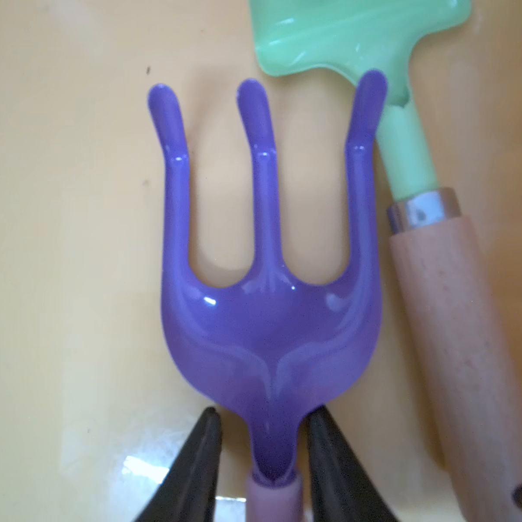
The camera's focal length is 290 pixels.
Input: Suppose the left side of the image were blacked out. Would the mint rake @ [454, 339] be hidden?
Output: No.
Input: Someone meant to say 'the right one' of the purple rake @ [268, 326] and the mint rake @ [454, 339], as the camera sees them, but said 'the left one' by mistake. Which did they intend, the purple rake @ [268, 326] or the mint rake @ [454, 339]?
Output: The mint rake.
